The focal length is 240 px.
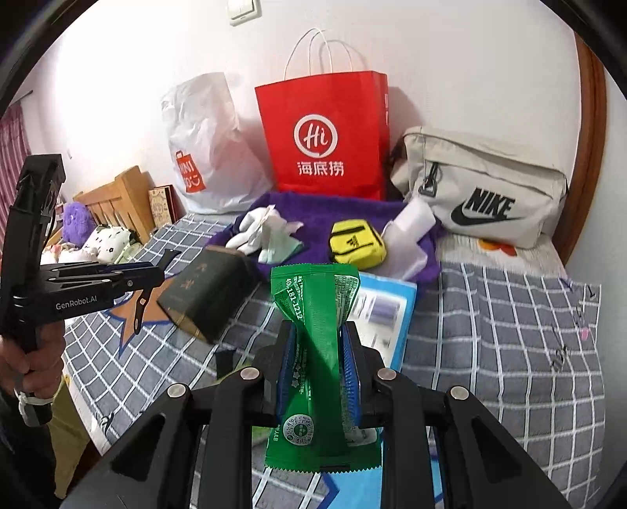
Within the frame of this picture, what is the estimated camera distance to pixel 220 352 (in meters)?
0.267

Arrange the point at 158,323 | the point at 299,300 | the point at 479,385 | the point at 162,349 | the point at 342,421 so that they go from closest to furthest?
the point at 342,421
the point at 299,300
the point at 479,385
the point at 162,349
the point at 158,323

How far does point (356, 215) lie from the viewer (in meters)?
0.443

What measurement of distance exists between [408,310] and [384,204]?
0.253 meters

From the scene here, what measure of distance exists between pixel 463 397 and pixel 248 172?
20.54 inches

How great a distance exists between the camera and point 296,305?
0.414 ft

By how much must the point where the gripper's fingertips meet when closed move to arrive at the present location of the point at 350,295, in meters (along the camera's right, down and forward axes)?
(0.016, -0.020, 0.004)

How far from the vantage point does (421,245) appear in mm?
331

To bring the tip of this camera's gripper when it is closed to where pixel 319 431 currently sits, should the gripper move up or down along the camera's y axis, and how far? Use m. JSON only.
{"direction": "down", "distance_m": 0.034}

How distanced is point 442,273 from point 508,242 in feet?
0.604

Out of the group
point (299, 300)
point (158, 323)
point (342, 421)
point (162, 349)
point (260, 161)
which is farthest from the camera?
point (260, 161)

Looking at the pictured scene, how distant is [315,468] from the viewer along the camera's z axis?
0.247 ft

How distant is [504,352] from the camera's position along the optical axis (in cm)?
20.8

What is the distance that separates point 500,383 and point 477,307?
4.20 inches

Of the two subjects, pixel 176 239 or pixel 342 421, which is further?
pixel 176 239

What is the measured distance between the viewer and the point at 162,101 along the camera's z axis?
0.340 metres

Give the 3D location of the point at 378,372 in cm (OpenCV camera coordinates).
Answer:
(2.1, 3.7, 7.7)

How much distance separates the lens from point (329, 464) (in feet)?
0.252

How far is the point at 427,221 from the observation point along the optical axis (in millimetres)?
310

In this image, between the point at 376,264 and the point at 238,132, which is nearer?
the point at 376,264

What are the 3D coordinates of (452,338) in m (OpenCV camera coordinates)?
(0.153, 0.082, 0.239)

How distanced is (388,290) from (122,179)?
1038 mm

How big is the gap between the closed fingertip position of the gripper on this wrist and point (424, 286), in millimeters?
180

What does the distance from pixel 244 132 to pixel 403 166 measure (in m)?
0.416

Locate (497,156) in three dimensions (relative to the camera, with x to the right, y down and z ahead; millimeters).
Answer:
(302, -186, 293)

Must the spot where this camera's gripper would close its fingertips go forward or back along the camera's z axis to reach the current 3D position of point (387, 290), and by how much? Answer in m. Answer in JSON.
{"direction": "forward", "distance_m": 0.107}
